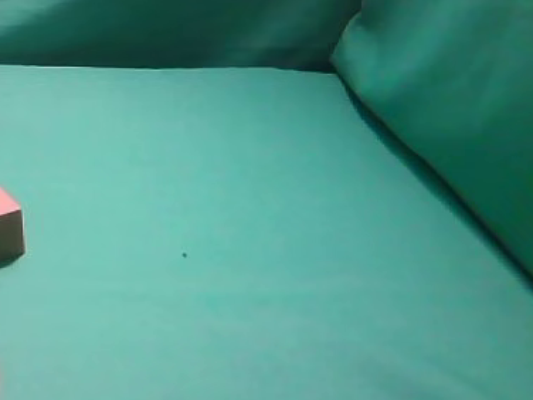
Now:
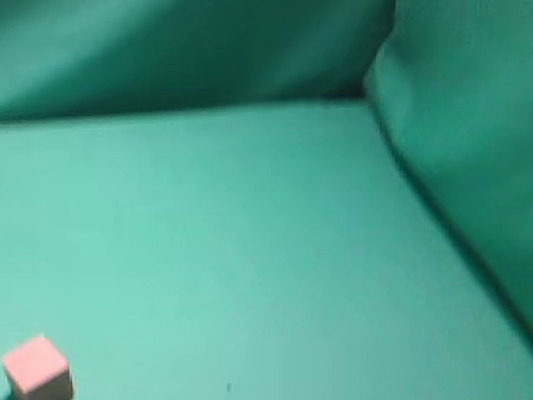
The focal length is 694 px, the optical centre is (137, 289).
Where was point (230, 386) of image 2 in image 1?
[188, 255]
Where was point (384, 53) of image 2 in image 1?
[351, 26]
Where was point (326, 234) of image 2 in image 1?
[293, 156]
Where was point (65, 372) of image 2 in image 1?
[17, 217]
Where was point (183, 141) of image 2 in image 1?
[158, 85]
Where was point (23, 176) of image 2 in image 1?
out of view
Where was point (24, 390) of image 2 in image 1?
out of view
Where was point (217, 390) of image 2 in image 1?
[175, 257]
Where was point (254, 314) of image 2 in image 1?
[217, 205]
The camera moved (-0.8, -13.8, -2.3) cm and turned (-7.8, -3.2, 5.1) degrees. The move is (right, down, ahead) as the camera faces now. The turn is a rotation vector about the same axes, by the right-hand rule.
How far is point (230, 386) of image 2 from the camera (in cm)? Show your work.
Same point in image 1: (188, 255)
Lens distortion: small
With the camera's turn undone = (188, 255) rotated by (7.8, 3.2, -5.1) degrees = (221, 152)
Shift in y = 152 - 386 = -234 px
Pixels from centre = 152 - 289 = -137 px
Depth = (focal length * move down - pixels from centre * move ahead) / shift = (694 * (-13.8) - (-137) * (-2.3)) / (-234) = (-9577.2 - 315.1) / (-234) = -9892.3 / (-234) = 42.3 cm
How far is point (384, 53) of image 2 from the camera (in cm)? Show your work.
Same point in image 1: (351, 26)
Lens distortion: small
With the camera's turn undone = (351, 26) rotated by (7.8, 3.2, -5.1) degrees = (379, -117)
Shift in y = -117 - 53 = -170 px
Pixels from centre = -117 - 289 = -406 px
Depth = (focal length * move down - pixels from centre * move ahead) / shift = (694 * (-13.8) - (-406) * (-2.3)) / (-170) = (-9577.2 - 933.8) / (-170) = -10511 / (-170) = 61.8 cm
